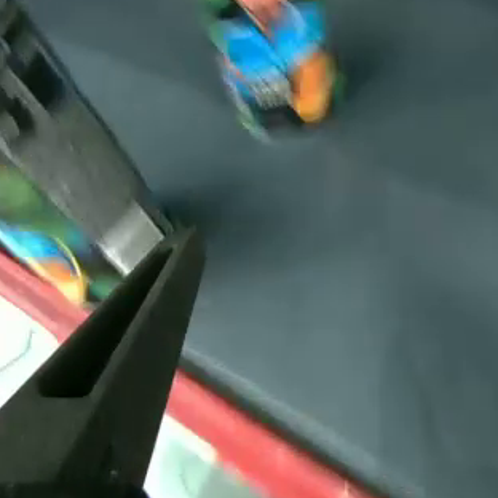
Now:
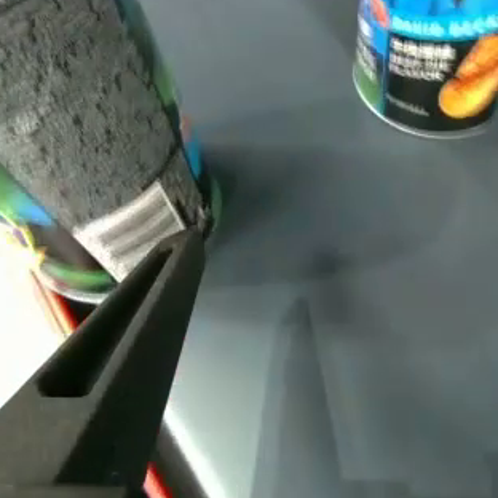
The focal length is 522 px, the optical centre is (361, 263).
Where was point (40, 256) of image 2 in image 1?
[85, 282]
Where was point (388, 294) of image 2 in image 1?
[305, 235]
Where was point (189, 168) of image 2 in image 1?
[155, 200]
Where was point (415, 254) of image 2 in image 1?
[314, 208]
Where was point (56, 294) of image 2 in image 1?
hidden
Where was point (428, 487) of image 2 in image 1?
[364, 326]
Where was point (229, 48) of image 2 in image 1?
[153, 134]
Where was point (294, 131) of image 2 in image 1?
[214, 167]
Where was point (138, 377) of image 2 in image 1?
on the gripper
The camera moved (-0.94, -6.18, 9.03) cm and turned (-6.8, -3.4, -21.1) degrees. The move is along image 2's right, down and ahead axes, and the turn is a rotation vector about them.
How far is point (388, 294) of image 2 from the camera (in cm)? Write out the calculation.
Same point in image 1: (305, 235)
Lens distortion: small
With the camera's turn undone = (305, 235) rotated by (6.8, 3.4, 21.1) degrees = (360, 161)
Disparity in y = 161 − 294 = -133 px
Pixels from centre = 161 − 263 = -102 px
Depth = (focal length × move down − pixels from centre × move ahead) / disparity = (522 × (-6.18) − (-102) × 9.03) / (-133) = (-3225.96 − (-921.06)) / (-133) = -2304.9 / (-133) = 17.3 cm
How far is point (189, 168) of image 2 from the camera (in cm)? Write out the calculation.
Same point in image 1: (155, 200)
Lens distortion: small
With the camera's turn undone = (155, 200) rotated by (6.8, 3.4, 21.1) degrees = (232, 73)
Disparity in y = 73 − 168 = -95 px
Pixels from centre = 73 − 263 = -190 px
Depth = (focal length × move down − pixels from centre × move ahead) / disparity = (522 × (-6.18) − (-190) × 9.03) / (-95) = (-3225.96 − (-1715.7)) / (-95) = -1510.26 / (-95) = 15.9 cm
